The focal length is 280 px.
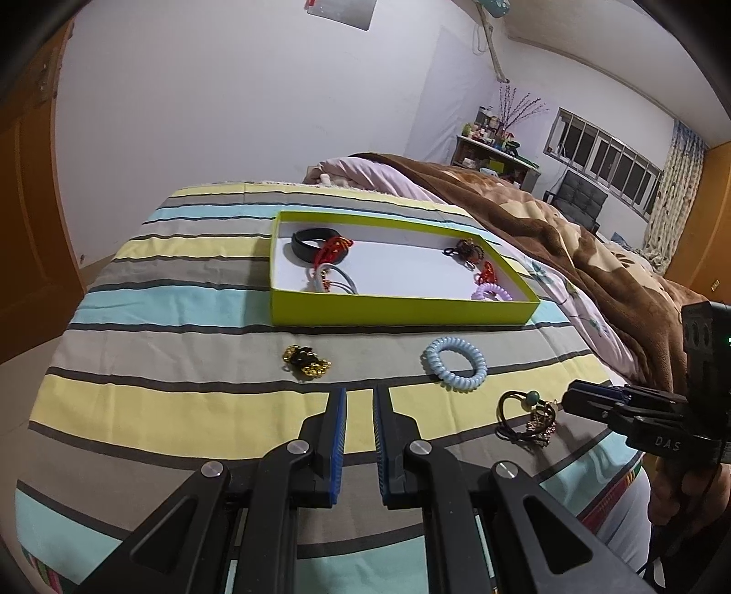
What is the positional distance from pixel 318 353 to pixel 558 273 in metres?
0.61

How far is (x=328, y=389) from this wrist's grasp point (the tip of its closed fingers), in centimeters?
5.8

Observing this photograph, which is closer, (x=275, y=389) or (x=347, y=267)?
(x=275, y=389)

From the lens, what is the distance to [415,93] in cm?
142.9

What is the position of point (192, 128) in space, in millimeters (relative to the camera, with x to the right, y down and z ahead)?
(-710, -796, 806)

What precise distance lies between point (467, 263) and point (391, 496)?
13.80 inches

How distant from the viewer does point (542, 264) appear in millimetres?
564

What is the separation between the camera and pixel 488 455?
0.16 meters

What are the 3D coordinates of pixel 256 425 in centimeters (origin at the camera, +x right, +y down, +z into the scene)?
(-6.3, 6.3, 15.1)

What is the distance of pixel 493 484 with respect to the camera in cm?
6.2

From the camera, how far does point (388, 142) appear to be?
1.60 metres

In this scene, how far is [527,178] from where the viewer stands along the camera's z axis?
192.9 cm

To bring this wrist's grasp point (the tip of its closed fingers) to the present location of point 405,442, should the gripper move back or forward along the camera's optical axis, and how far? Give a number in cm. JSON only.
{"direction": "back", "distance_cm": 4.7}

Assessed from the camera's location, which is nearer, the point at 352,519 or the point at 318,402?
the point at 352,519

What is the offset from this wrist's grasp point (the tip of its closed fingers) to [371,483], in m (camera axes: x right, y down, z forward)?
(0.005, 0.058, 0.009)

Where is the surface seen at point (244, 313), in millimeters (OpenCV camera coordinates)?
(-96, -5, 214)

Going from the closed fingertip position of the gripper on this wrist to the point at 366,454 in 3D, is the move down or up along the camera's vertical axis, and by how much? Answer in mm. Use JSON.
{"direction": "down", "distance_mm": 45}

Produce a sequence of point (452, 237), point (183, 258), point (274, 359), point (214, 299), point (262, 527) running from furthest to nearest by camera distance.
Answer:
point (452, 237) > point (183, 258) > point (214, 299) > point (274, 359) > point (262, 527)

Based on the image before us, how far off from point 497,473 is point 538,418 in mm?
174

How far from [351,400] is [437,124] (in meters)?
2.32

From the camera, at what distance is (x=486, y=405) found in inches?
7.76

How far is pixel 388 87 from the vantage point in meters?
1.27

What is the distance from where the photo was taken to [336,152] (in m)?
1.40

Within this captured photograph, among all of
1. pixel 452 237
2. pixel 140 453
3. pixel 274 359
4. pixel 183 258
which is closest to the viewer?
pixel 140 453

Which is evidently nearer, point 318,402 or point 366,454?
point 366,454

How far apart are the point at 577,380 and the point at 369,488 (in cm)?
19.1

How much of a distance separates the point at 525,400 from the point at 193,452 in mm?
252
